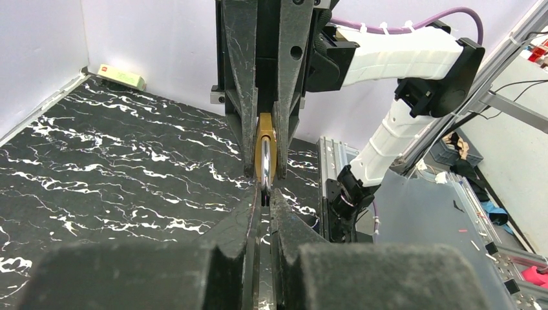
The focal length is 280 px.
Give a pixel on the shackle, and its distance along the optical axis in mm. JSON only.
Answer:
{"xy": [264, 162], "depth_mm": 151}

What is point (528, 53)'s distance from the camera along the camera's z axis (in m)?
2.526

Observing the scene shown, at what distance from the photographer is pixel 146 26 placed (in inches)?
29.05

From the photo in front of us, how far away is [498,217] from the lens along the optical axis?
219.5 cm

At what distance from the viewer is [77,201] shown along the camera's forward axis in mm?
531

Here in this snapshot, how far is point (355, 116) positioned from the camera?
865 mm

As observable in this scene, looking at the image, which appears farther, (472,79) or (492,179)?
(492,179)

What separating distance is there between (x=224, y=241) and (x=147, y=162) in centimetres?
63.0

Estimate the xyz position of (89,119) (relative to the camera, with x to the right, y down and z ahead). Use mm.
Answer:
(-442, -93, 683)

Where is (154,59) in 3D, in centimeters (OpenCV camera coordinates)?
(-32.8, -28.2, 79.4)

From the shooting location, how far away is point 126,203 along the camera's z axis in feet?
1.834

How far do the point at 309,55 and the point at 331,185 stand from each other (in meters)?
0.584

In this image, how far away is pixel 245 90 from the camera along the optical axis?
0.177m

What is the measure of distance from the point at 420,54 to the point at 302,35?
10.30 inches

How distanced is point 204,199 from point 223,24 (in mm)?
488

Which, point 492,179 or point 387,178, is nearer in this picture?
point 387,178

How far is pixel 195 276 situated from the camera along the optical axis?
3.3cm

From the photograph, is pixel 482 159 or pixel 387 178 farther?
pixel 482 159
